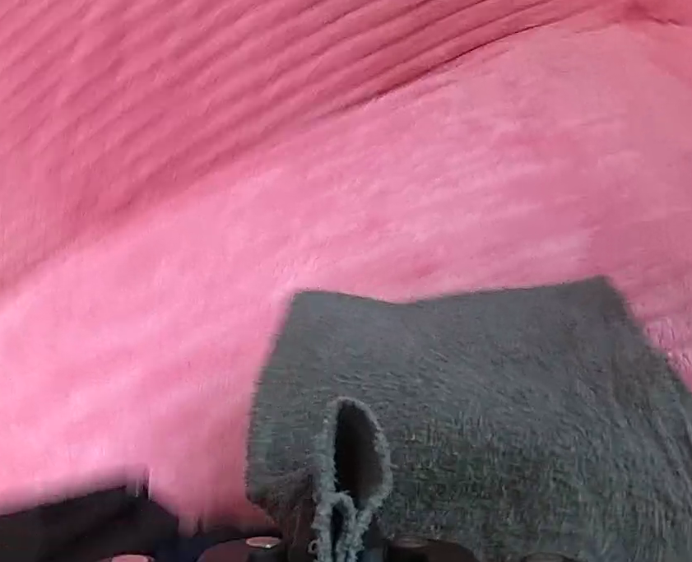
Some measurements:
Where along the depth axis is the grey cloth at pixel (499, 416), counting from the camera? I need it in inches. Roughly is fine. 6
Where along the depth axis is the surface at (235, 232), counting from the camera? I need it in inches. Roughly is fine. 15
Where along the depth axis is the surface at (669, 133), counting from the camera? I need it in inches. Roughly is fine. 11
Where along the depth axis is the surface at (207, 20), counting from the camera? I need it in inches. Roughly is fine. 16
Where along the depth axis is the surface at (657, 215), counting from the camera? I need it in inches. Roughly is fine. 9
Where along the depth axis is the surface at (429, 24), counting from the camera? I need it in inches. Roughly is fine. 17
